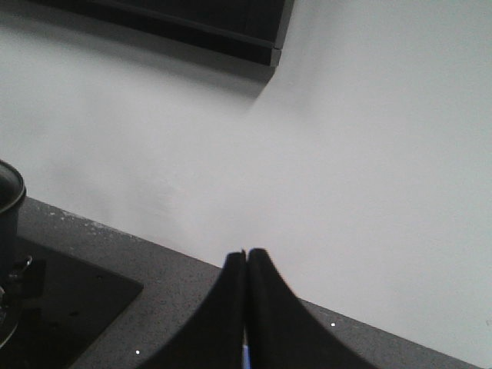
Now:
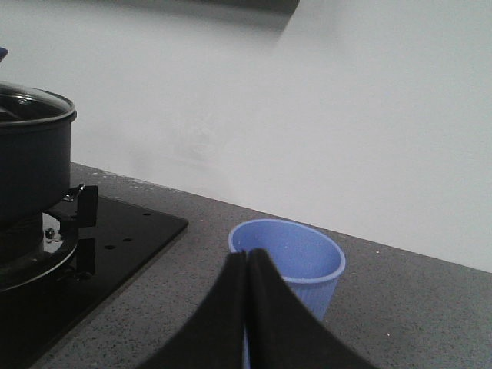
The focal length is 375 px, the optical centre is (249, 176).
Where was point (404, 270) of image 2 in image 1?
[357, 350]
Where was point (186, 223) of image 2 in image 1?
[141, 287]
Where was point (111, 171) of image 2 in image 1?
[69, 210]
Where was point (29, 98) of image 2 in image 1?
out of view
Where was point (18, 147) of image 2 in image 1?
out of view
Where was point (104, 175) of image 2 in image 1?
[62, 216]
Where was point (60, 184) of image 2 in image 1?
[1, 268]
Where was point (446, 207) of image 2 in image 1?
[403, 287]
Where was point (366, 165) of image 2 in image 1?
[329, 238]
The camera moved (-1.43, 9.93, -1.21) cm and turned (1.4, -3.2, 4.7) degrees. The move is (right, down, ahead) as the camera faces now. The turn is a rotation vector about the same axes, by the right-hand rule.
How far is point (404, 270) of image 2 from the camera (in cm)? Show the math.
In image 1: (357, 350)
Lens distortion: small
With the camera's turn undone = (357, 350) rotated by (-1.4, 3.2, -4.7) degrees = (396, 354)
Parallax in y = 354 − 270 = 84 px
Pixels from centre = 354 − 176 = 178 px
Depth = (focal length × move down − pixels from centre × move ahead) ÷ parallax = (375 × 9.93 − 178 × (-1.21)) ÷ 84 = (3723.75 − (-215.38)) ÷ 84 = 3939.13 ÷ 84 = 46.9 cm
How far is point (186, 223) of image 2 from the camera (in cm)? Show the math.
In image 1: (141, 287)
Lens distortion: small
With the camera's turn undone = (141, 287) rotated by (-1.4, 3.2, -4.7) degrees = (172, 303)
Parallax in y = 303 − 223 = 80 px
Pixels from centre = 303 − 176 = 127 px
Depth = (focal length × move down − pixels from centre × move ahead) ÷ parallax = (375 × 9.93 − 127 × (-1.21)) ÷ 80 = (3723.75 − (-153.67)) ÷ 80 = 3877.42 ÷ 80 = 48.5 cm
